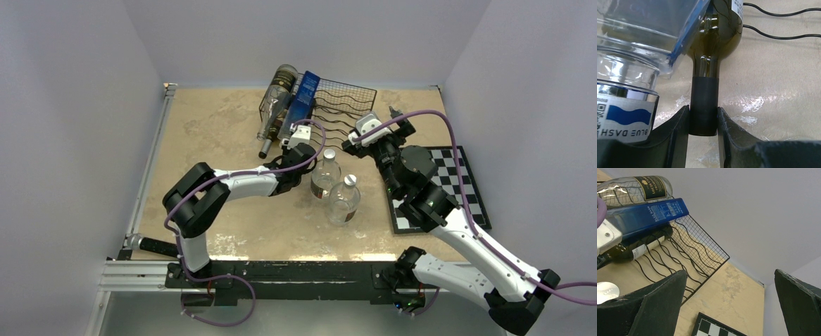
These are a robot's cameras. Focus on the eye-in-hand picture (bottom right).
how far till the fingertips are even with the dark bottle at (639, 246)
222 millimeters

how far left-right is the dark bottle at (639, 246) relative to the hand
254 millimeters left

